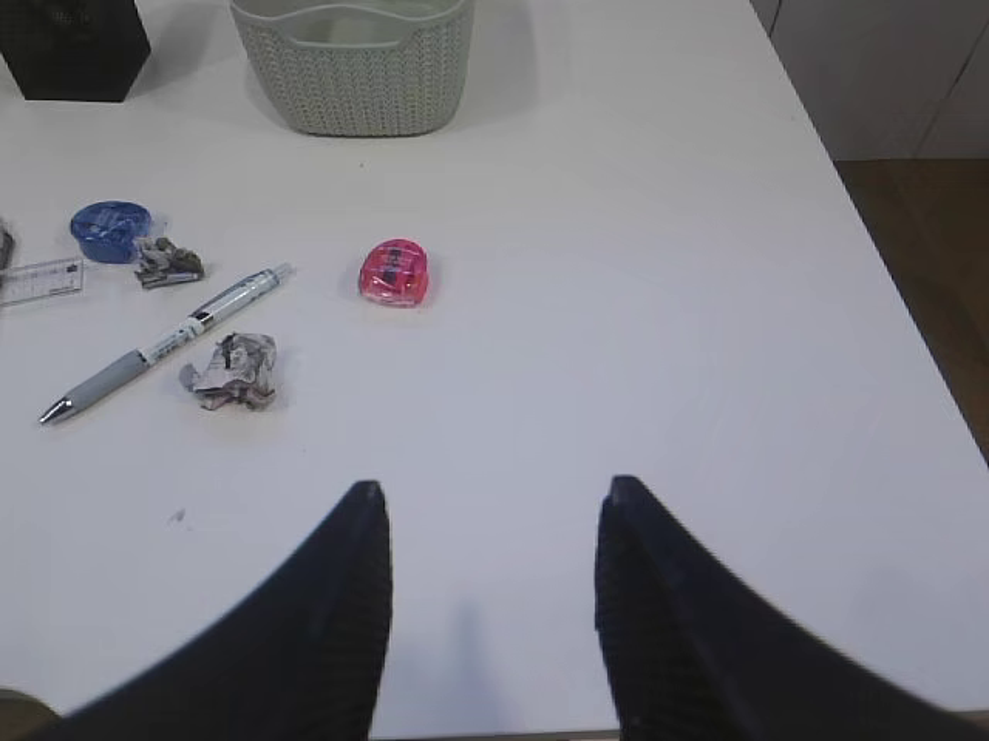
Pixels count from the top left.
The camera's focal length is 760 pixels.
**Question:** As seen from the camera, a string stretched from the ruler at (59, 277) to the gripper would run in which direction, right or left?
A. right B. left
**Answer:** A. right

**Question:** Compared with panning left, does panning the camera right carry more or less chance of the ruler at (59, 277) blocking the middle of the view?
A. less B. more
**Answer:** A. less

